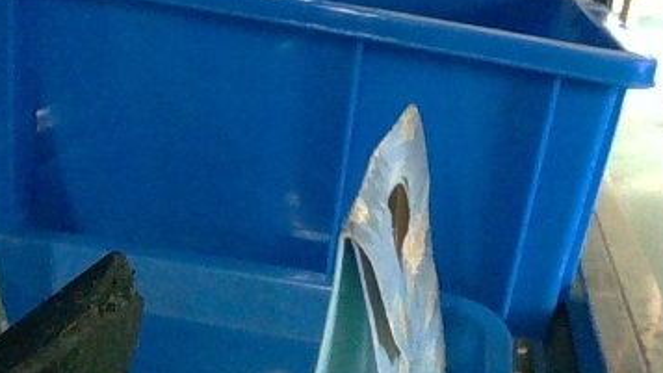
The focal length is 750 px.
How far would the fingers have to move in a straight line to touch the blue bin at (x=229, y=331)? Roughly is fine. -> 326 mm
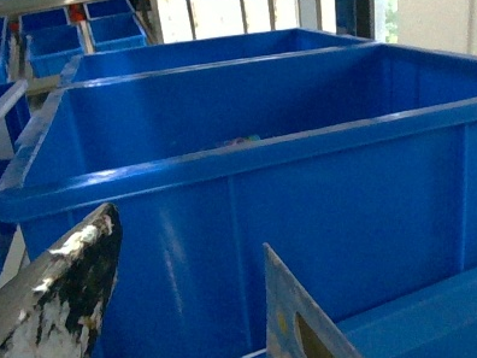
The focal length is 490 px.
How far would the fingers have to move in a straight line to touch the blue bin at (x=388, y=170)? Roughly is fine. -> 284 mm
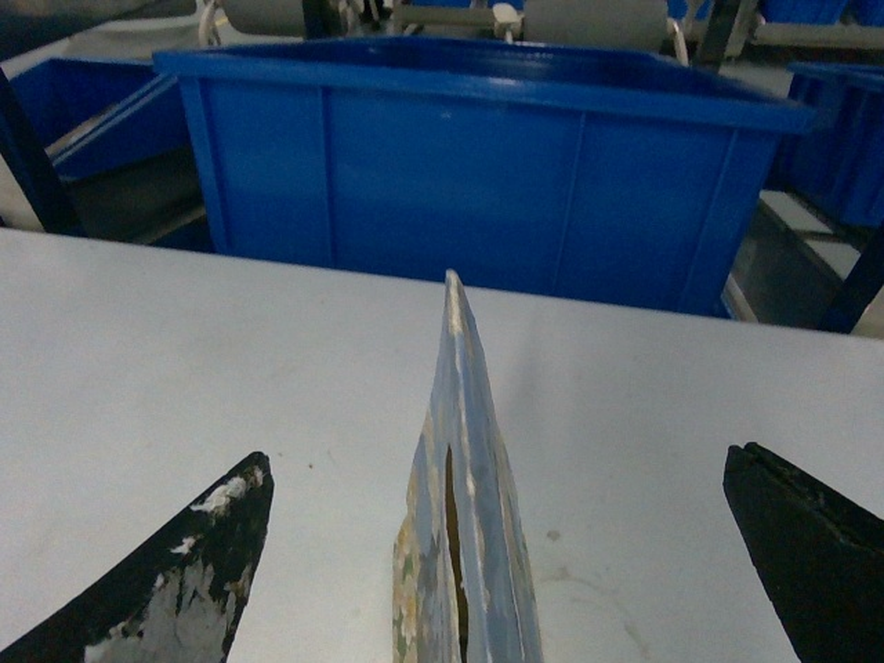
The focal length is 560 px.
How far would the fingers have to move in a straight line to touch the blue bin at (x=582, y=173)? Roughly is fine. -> 343 mm
